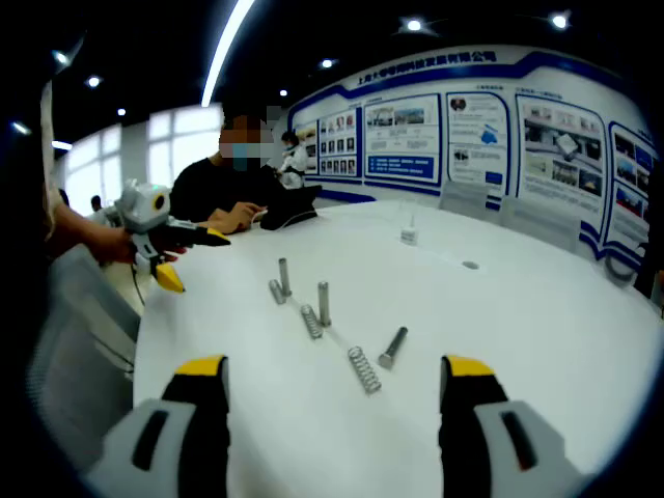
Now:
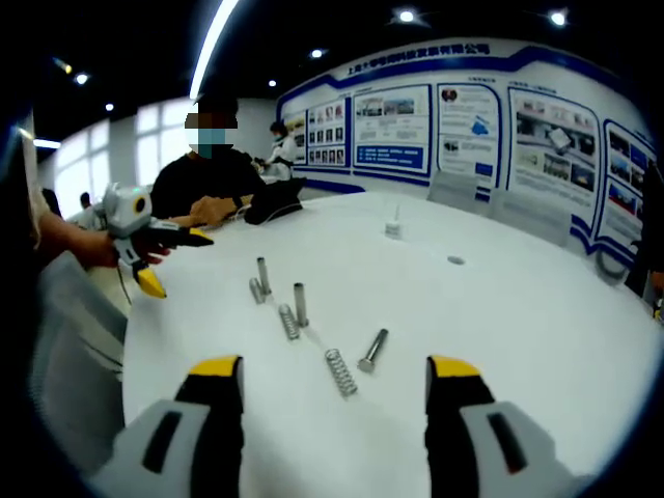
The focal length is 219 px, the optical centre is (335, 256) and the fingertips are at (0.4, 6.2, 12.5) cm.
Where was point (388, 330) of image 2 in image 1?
[407, 328]
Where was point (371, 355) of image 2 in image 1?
[391, 352]
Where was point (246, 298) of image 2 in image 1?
[266, 298]
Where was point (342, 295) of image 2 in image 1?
[362, 296]
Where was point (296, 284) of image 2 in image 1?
[319, 284]
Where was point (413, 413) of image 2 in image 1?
[427, 412]
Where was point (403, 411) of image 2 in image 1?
[416, 410]
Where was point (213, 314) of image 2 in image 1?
[231, 313]
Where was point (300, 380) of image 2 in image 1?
[322, 377]
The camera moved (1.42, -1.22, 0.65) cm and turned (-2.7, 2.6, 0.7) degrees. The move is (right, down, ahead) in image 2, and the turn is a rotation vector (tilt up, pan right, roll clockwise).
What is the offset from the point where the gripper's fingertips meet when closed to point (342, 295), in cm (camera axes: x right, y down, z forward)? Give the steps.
In image 1: (362, 296)
Lens distortion: too large to triangulate
Depth by eye ≈ 31.5 cm
Right of the camera = (x - centre x) · depth / focal length = (342 - 335) · 31.5 / 219 = 1.0 cm
Down from the camera = (y - centre y) · depth / focal length = (295 - 256) · 31.5 / 219 = 5.6 cm
Offset = (right, down, depth) - fingertips = (1.0, 5.6, 31.5) - (0.4, 6.2, 12.5) = (0.6, -0.6, 19.0) cm
If I closed now, would that point be between the fingertips? no
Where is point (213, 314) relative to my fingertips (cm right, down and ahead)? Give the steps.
In image 1: (231, 313)
Lens distortion: too large to triangulate
Depth by eye ≈ 26.3 cm
Right of the camera ≈ -17.0 cm
Down from the camera ≈ 8.1 cm
Offset = (right, down, depth) - fingertips = (-17.0, 8.1, 26.3) - (0.4, 6.2, 12.5) = (-17.4, 1.9, 13.8) cm
If I closed now, would that point be between the fingertips? no
